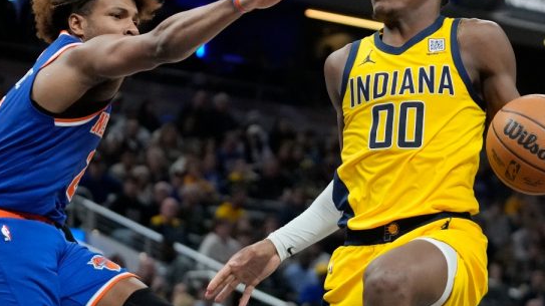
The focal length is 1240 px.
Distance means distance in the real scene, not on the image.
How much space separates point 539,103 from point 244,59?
59.6 ft

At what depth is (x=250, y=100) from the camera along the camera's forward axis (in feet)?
70.3

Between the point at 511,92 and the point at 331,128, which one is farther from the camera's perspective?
the point at 331,128

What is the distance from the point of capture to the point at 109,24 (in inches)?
217

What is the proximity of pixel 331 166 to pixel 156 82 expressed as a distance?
160 inches

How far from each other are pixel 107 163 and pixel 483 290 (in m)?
9.53

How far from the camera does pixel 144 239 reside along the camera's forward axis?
13.3 meters

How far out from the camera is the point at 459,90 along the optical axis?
5387 mm

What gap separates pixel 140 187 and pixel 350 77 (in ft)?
27.9

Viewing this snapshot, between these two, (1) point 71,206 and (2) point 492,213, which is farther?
(2) point 492,213

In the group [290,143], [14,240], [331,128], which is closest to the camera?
[14,240]

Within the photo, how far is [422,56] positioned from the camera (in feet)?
18.0

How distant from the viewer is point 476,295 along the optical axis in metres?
5.25

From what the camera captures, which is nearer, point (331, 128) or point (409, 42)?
point (409, 42)

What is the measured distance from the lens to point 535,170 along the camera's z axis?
16.9 feet

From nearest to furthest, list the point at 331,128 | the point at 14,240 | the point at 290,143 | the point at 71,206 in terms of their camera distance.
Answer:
the point at 14,240 < the point at 71,206 < the point at 290,143 < the point at 331,128

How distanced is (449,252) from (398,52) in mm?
1003

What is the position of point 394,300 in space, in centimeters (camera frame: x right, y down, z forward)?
(47, 57, 476)

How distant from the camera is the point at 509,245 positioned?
17.2 metres

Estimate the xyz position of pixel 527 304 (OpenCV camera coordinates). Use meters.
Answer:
(3.02, 1.80, 14.71)

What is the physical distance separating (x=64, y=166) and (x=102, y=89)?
35 centimetres

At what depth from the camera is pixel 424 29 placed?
18.4 feet

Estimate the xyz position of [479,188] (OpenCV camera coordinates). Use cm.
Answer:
(331, 56, 1986)
